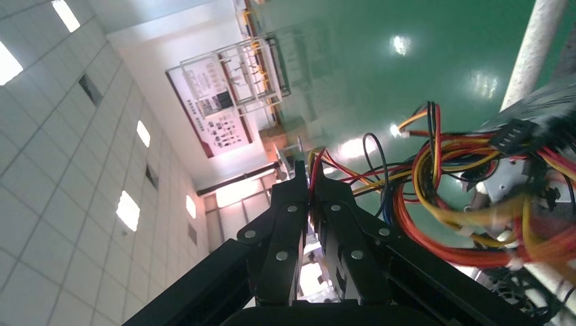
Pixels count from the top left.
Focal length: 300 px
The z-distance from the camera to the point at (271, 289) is 8.2 cm.
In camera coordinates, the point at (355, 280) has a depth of 8.5 cm.
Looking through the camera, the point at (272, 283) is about 8.4 cm away.
